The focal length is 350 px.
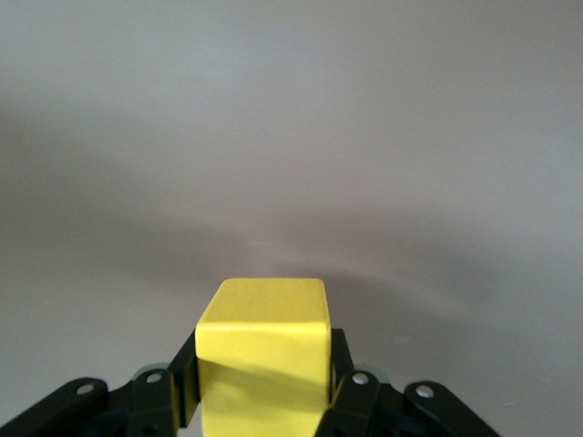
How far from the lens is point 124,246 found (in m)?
0.28

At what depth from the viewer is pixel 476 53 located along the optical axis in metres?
0.23

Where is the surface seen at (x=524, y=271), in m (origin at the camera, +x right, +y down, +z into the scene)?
(0.165, 0.037, 0.250)

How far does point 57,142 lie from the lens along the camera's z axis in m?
0.27

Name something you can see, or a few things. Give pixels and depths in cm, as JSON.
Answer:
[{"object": "yellow block", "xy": [262, 350], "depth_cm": 12.7}]

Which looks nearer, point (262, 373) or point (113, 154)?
point (262, 373)

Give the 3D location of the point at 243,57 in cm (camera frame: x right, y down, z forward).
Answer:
(-3.4, -11.1, 24.0)

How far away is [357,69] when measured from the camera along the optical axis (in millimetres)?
234

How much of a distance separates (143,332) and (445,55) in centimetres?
30.9

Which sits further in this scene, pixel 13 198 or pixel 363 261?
pixel 13 198

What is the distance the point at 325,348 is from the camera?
127mm

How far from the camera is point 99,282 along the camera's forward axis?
0.947 feet

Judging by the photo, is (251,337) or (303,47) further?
(303,47)

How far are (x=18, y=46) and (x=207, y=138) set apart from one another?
0.15 m

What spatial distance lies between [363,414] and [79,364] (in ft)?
1.01

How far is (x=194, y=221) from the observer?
26.9 cm

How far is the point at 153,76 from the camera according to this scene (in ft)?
0.82

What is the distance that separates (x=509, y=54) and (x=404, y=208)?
0.385ft
